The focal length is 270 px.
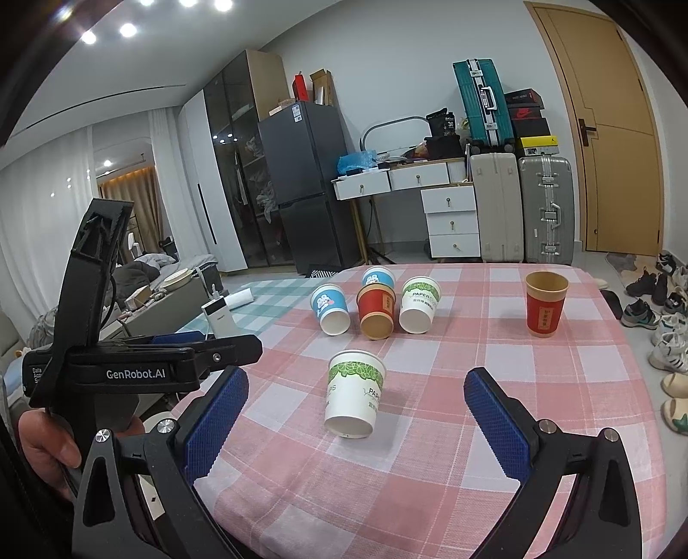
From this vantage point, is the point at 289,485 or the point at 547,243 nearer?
the point at 289,485

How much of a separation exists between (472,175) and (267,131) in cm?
167.7

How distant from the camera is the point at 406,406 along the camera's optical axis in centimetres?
30.2

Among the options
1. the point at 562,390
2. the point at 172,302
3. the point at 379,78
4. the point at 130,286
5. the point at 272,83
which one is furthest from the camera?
the point at 272,83

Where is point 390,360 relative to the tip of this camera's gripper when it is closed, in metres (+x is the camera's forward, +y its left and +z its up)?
(0.260, -0.051, -0.058)

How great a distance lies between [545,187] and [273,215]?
2.29m

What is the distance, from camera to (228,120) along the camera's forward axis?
2072mm

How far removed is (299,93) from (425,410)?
2.62 metres

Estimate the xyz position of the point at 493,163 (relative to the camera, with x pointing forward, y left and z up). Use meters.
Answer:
(1.291, -0.840, 0.817)

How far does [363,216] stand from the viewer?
7.729ft

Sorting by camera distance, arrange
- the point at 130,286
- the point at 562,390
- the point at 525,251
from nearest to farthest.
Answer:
the point at 562,390
the point at 130,286
the point at 525,251

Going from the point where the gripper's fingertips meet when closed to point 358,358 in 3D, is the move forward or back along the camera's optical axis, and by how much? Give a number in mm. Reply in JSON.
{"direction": "forward", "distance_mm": 172}

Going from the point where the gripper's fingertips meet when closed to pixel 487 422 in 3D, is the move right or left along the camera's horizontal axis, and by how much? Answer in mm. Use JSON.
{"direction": "right", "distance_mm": 51}

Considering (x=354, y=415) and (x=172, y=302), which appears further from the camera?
(x=172, y=302)

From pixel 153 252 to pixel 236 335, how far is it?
4454 mm

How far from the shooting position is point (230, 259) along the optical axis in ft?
9.60

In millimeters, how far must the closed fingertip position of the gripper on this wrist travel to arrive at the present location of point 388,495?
171

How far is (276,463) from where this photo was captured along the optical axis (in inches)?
10.01

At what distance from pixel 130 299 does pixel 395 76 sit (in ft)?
7.87

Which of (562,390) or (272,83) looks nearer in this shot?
(562,390)

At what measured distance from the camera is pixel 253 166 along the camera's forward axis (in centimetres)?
223.6

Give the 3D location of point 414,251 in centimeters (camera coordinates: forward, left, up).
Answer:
(231.3, -53.0, 41.4)

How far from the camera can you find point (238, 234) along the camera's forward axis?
2.71 m

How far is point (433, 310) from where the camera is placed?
424 mm

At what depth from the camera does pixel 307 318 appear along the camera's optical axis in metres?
0.57

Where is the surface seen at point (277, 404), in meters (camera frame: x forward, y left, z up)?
(0.349, 0.112, -0.154)

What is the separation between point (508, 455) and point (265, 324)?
80.2cm
